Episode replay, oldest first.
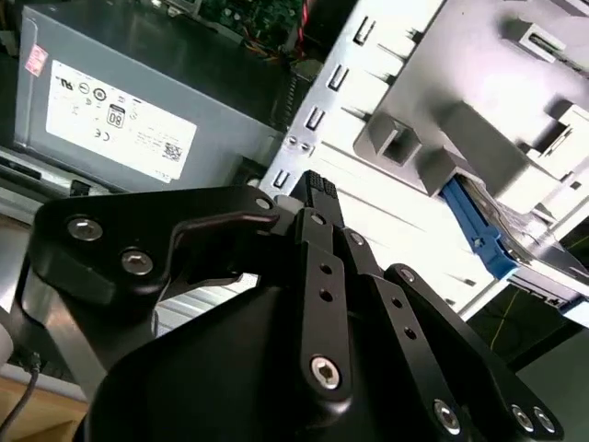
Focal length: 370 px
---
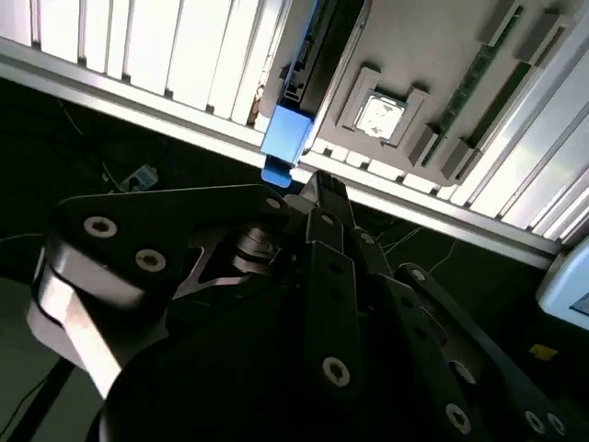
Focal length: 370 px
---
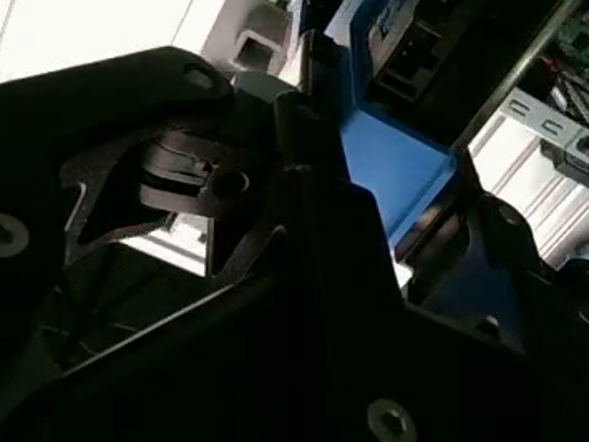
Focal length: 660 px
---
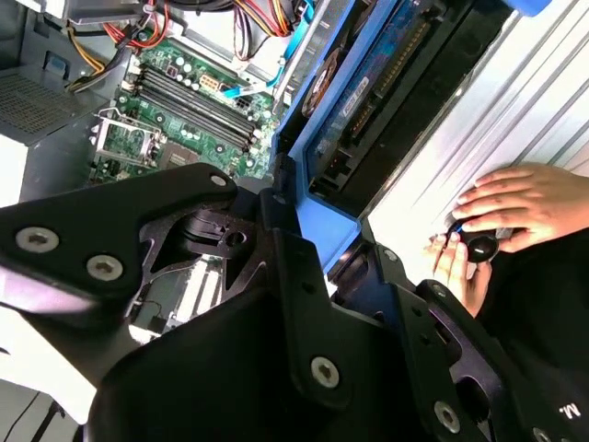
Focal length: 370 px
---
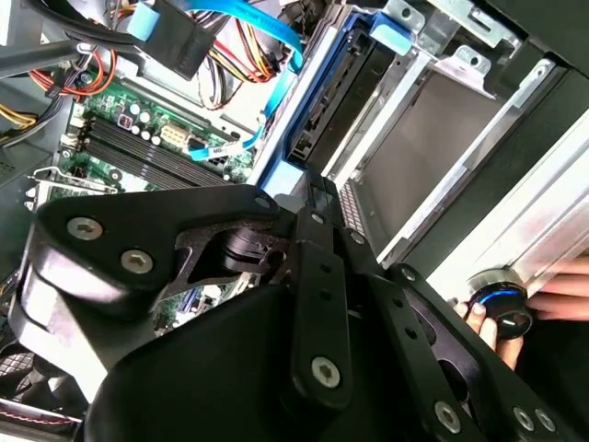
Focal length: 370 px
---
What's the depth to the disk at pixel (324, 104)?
about 16.5 centimeters

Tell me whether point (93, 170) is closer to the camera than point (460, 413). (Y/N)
N

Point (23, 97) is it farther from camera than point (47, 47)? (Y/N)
Y

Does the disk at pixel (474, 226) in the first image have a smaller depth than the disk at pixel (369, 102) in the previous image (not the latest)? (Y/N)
N

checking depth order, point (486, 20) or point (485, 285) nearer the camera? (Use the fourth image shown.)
point (486, 20)

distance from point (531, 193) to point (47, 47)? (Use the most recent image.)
about 42.3 centimeters

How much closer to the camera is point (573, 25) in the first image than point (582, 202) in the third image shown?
27.7 centimeters

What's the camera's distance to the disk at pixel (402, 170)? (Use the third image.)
about 13.1 centimeters

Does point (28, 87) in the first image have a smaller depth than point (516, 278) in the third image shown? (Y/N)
N

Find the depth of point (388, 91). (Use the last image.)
about 16.4 centimeters

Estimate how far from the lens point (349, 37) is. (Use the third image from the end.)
about 14.8 centimeters

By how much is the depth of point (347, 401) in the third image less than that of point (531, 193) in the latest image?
29.0 centimeters

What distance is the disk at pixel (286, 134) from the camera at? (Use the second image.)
about 18.7 centimeters

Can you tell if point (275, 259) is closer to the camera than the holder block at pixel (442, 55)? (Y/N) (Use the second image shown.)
Y

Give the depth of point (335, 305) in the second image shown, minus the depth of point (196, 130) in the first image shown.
-11.9 centimeters

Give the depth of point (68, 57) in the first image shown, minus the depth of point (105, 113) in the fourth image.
-21.8 centimeters

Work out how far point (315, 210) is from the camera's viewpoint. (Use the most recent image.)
about 12.4 centimeters

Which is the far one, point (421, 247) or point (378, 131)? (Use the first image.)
point (421, 247)

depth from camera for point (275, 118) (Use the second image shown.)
about 18.3 centimeters

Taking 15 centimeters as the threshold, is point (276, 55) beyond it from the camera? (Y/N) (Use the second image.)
Y

